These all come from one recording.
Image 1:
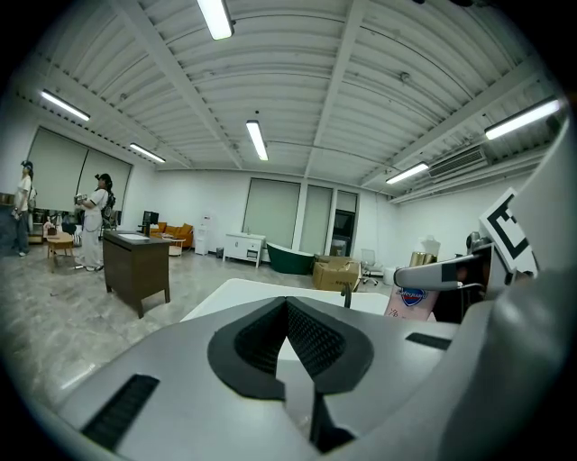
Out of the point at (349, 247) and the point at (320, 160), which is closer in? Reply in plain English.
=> The nearer to the camera, of the point at (349, 247) and the point at (320, 160), is the point at (320, 160).
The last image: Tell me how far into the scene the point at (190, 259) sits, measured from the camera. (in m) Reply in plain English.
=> In camera coordinates, the point at (190, 259) has a depth of 2.98 m.
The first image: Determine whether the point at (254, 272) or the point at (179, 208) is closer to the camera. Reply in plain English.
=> Between the point at (254, 272) and the point at (179, 208), the one that comes first in depth is the point at (254, 272).
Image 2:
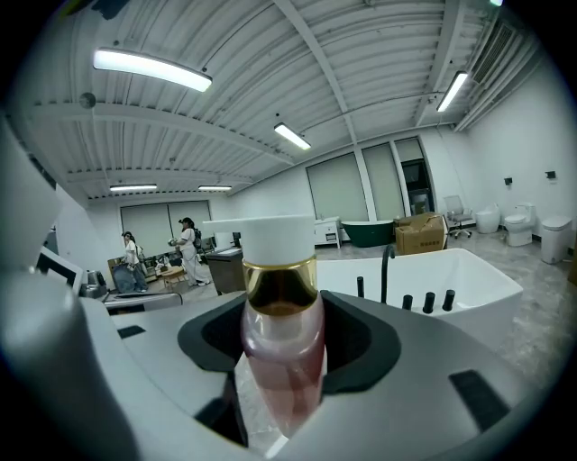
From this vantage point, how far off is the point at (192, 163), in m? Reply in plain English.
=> The point at (192, 163) has a depth from the camera of 2.82 m.
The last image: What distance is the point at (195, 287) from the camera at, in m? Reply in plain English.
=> The distance between the lens and the point at (195, 287) is 2.51 m.
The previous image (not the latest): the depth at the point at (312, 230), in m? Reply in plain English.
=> Relative to the camera, the point at (312, 230) sits at a depth of 4.00 m.
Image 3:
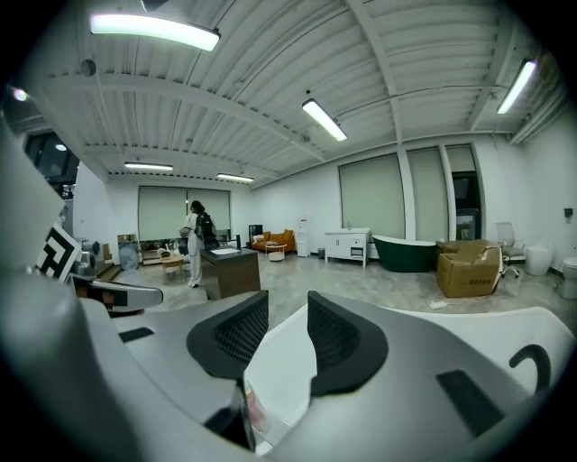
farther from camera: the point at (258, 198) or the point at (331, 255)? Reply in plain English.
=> In terms of distance to the camera, between the point at (258, 198) and the point at (331, 255) the larger belongs to the point at (258, 198).
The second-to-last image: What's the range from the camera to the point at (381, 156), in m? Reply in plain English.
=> The point at (381, 156) sits 3.00 m from the camera.
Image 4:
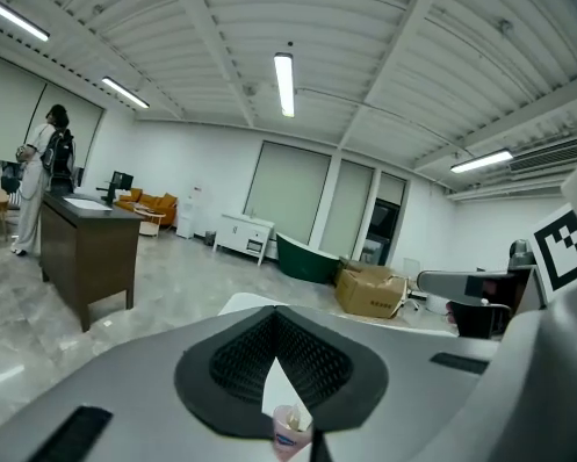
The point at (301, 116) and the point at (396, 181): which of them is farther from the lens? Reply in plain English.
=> Between the point at (301, 116) and the point at (396, 181), the greater distance from the camera belongs to the point at (396, 181).
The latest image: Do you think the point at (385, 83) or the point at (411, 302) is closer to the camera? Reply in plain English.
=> Between the point at (385, 83) and the point at (411, 302), the lens is nearest to the point at (385, 83).
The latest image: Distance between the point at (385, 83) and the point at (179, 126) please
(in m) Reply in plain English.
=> Going straight from the point at (385, 83) to the point at (179, 126) covers 4.48 m.
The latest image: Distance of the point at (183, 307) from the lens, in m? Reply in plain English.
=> The point at (183, 307) lies at roughly 1.31 m from the camera.
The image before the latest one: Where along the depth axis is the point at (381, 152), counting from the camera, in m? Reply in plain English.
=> The point at (381, 152) has a depth from the camera of 2.64 m.
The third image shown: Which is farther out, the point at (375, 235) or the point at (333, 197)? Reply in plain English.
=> Of the point at (375, 235) and the point at (333, 197), the one sitting further away is the point at (333, 197).
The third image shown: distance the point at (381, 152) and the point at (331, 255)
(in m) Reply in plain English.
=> The point at (381, 152) and the point at (331, 255) sit about 2.78 m from each other.
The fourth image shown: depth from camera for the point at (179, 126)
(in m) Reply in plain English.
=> From where the picture was taken, the point at (179, 126) is about 3.54 m away.
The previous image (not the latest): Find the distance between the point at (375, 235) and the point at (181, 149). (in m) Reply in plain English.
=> The actual distance between the point at (375, 235) and the point at (181, 149) is close to 5.05 m.
